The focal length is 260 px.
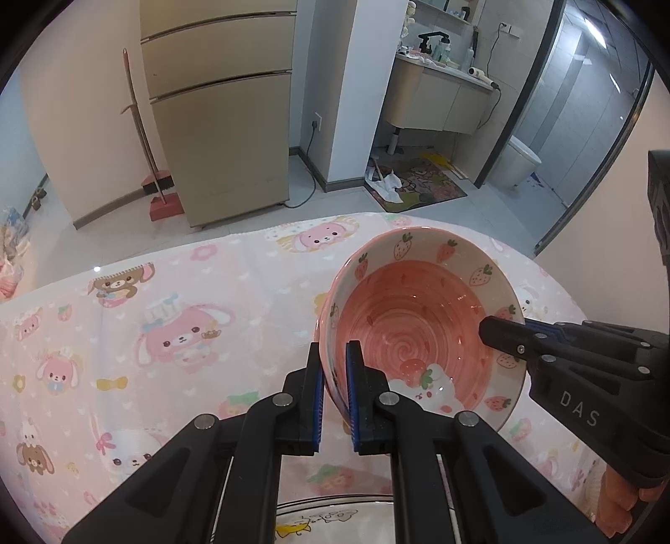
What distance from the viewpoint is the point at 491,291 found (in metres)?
0.141

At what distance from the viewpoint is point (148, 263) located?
0.213 metres

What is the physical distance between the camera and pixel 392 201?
1.417m

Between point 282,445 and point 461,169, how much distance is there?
2.251m

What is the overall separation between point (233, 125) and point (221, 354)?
92.7cm

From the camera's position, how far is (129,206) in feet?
3.831

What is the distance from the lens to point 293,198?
1.333 m

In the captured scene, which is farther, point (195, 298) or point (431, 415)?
point (195, 298)

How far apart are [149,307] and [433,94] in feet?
4.859

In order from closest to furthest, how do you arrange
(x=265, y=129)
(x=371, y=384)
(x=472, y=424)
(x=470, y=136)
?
1. (x=472, y=424)
2. (x=371, y=384)
3. (x=265, y=129)
4. (x=470, y=136)

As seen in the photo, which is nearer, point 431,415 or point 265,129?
point 431,415

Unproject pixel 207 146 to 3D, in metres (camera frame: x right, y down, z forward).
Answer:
(-0.489, -0.522, 0.804)

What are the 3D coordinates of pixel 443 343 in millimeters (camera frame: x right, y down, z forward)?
(75, 42, 163)

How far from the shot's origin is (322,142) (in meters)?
1.233

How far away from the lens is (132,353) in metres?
0.164

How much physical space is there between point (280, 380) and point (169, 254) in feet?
0.549

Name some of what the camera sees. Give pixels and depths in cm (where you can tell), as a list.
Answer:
- beige fridge (218, 126): 75.4 cm
- pink strawberry bowl (423, 327): 16.9 cm
- clear glass plate (335, 509)

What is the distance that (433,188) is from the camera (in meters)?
1.585
